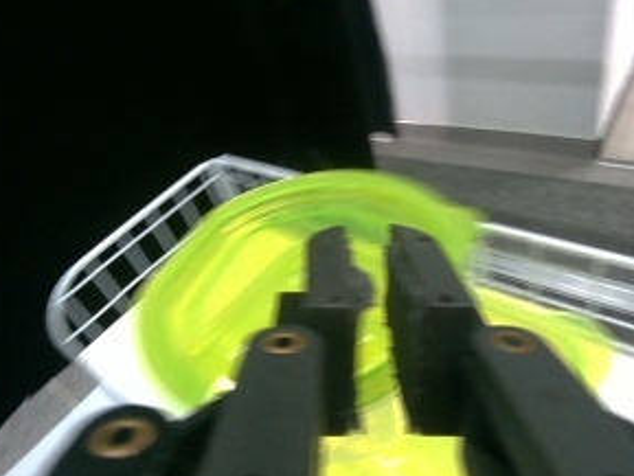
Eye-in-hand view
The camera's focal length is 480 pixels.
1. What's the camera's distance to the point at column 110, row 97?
116.8 centimeters
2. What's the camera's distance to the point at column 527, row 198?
151.7 centimeters
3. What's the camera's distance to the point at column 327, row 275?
9.1 centimeters
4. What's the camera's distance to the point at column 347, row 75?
136.4 centimeters
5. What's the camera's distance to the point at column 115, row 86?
117.2 centimeters
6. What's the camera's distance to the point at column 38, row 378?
121.3 centimeters
